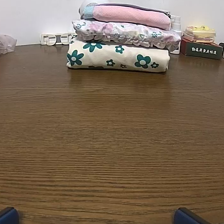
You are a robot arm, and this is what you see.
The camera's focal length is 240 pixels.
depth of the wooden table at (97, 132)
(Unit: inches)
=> The wooden table at (97, 132) sits about 9.5 inches away.
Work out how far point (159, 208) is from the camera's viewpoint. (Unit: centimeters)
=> Roughly 15.7 centimeters from the viewpoint.
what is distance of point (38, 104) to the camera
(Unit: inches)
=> Looks like 11.5 inches.
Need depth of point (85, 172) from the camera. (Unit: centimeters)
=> It's roughly 18.8 centimeters from the lens.
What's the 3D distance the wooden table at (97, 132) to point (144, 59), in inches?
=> Just about 7.9 inches.
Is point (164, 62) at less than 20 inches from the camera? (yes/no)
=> yes
